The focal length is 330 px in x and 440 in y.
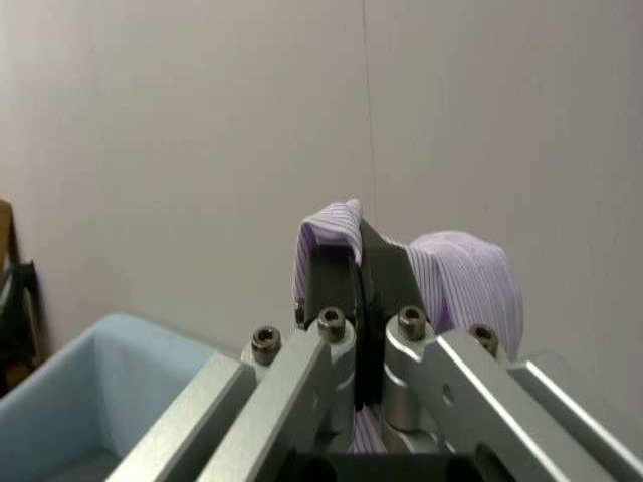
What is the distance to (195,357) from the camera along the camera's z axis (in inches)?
32.55

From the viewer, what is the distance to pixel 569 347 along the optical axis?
0.387 meters

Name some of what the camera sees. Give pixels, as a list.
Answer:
- striped shirt (457, 272)
